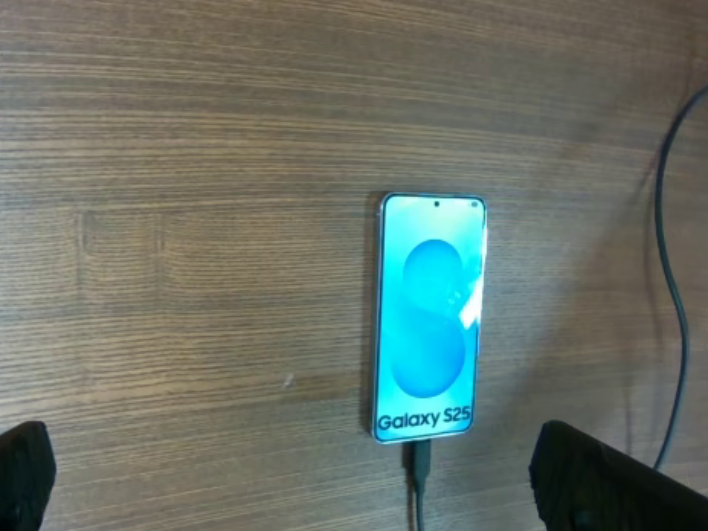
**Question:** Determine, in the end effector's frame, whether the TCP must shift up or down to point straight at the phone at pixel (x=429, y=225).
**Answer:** It's down.

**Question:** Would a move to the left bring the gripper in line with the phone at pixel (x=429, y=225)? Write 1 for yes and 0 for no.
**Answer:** 0

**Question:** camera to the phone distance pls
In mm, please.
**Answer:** I'd say 287 mm.

